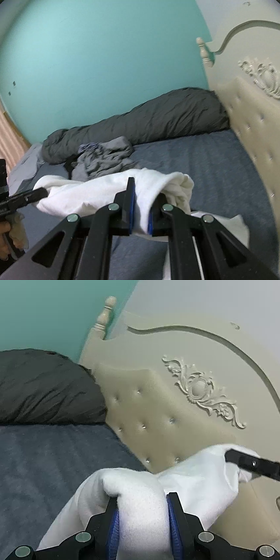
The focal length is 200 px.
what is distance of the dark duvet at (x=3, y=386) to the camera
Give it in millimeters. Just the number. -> 613
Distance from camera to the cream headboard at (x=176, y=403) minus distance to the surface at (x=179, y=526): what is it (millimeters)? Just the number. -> 617
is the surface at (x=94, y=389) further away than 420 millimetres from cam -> Yes
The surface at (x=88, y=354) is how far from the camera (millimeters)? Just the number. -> 1089
